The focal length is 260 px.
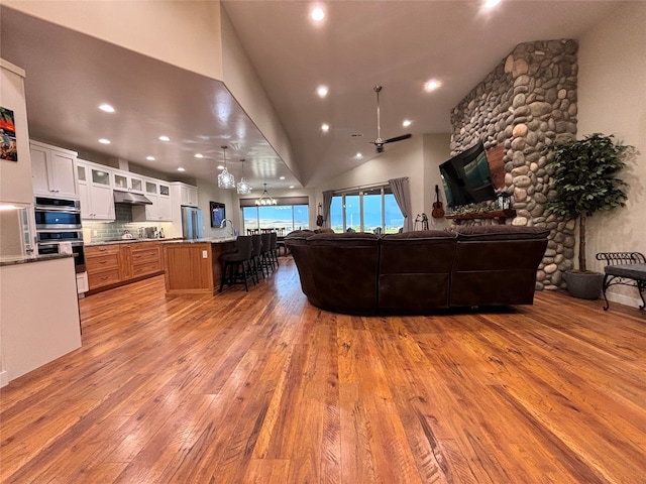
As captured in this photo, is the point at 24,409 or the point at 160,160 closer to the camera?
the point at 24,409

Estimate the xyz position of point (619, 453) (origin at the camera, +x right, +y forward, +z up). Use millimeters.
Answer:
(1309, 1160, -934)

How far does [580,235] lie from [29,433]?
5.43 meters

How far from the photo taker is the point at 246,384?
68.4 inches

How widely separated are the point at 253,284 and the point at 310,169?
5255mm

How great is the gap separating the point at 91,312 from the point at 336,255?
3.40 metres

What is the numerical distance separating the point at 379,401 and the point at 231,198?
10.8 m

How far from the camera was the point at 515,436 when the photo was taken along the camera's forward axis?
49.8 inches

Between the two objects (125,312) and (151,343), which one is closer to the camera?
(151,343)

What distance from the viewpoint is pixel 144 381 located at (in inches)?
71.4

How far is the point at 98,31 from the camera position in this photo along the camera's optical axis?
2039 mm

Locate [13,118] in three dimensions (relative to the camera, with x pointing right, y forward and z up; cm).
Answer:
(-234, 198, 93)

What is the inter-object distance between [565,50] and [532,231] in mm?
2957

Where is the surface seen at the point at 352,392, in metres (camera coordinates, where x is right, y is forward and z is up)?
(0.18, 1.62, -0.93)

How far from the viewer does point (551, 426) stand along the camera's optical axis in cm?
132

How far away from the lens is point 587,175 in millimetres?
3268

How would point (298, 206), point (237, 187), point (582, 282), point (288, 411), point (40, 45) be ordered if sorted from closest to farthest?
point (288, 411), point (40, 45), point (582, 282), point (237, 187), point (298, 206)

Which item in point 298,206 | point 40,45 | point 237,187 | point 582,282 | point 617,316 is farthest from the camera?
point 298,206

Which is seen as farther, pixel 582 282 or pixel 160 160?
pixel 160 160

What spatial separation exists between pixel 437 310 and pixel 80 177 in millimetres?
6183

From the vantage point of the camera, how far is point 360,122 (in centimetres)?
565

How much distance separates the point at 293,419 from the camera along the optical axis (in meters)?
1.40

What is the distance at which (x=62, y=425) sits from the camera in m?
1.42
